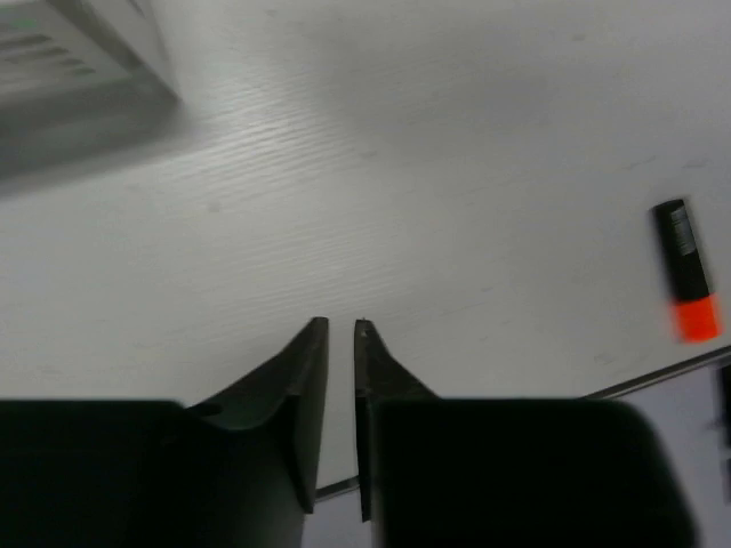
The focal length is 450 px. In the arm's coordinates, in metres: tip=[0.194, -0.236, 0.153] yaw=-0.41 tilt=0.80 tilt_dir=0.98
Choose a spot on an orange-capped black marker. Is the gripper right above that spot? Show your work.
Orange-capped black marker: pixel (693, 299)
Spot straight below the gripper: (309, 283)
Error right in the picture ≈ 0.271 m
Error up in the picture ≈ -0.013 m
Picture right, in the arm's axes = (cos(yaw), sin(yaw)) = (cos(-0.41), sin(-0.41)) = (0.917, -0.399)
Picture up, in the arm's axes = (-sin(yaw), cos(yaw)) = (0.399, 0.917)
Move = error right × picture right + error up × picture up = 0.271 × (0.917, -0.399) + (-0.013) × (0.399, 0.917) = (0.243, -0.120) m
New position = tip + move = (0.194, -0.236) + (0.243, -0.120) = (0.437, -0.356) m
Length of the move = √(0.243² + (-0.120)²) = 0.271 m
Lined up (within 0.02 m)? 0.271 ≥ 0.02, so no
